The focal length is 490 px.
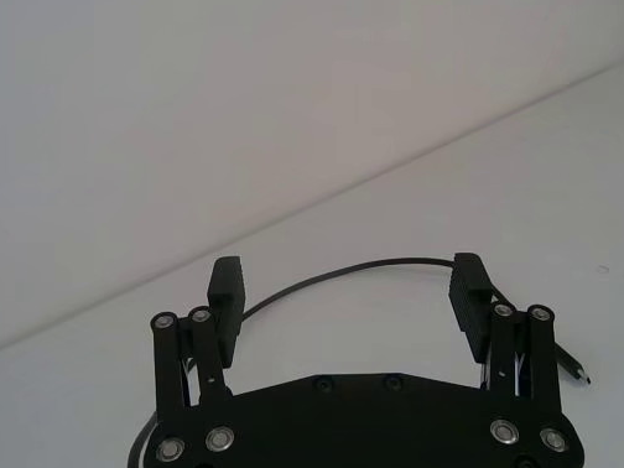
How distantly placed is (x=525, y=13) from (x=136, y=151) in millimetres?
464

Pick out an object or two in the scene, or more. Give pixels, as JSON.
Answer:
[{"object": "cable", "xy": [346, 270]}]

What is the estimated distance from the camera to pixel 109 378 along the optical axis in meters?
0.378

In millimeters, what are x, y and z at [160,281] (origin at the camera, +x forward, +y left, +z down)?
(472, 144, 45)

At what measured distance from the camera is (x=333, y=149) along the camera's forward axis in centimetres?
51.3

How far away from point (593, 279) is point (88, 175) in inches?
15.52

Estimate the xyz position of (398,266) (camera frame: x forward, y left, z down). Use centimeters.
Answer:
(39.9, -7.1, 2.7)

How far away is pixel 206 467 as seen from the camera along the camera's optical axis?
9.9cm

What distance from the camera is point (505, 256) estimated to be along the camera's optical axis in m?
0.368

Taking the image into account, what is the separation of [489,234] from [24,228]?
0.380 meters

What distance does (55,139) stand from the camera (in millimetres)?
387

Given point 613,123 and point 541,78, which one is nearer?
point 613,123

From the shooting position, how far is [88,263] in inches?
17.16

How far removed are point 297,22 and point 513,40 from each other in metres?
0.284

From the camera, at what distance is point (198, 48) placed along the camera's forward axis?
0.412 meters

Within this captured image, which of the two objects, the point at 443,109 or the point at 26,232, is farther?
the point at 443,109

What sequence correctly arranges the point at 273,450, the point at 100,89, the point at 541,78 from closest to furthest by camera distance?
the point at 273,450 → the point at 100,89 → the point at 541,78

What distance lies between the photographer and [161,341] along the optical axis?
14.1 cm
